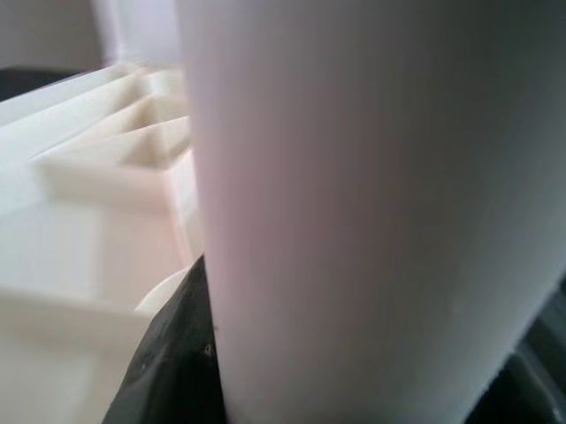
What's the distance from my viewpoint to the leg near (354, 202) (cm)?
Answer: 5.1
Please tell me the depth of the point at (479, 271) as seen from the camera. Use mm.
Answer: 54
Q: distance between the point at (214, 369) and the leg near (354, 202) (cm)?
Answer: 3.8
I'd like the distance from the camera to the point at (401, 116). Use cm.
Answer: 4.6
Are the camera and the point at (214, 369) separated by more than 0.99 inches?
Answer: yep
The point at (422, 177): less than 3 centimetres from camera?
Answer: nope
